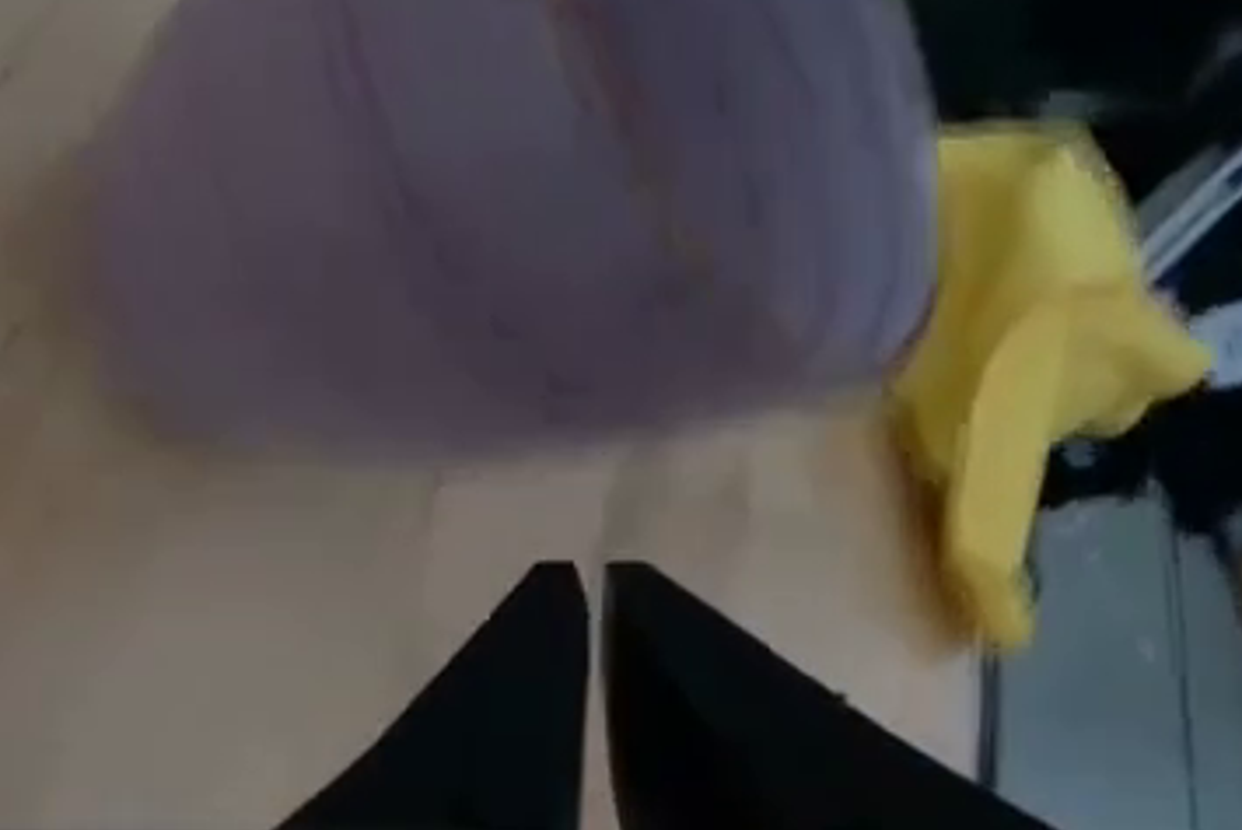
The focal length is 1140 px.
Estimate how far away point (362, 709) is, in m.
0.192
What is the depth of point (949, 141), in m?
0.408
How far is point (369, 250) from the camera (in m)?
0.126
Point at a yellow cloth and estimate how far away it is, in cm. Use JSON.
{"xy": [1054, 351], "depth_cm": 36.9}
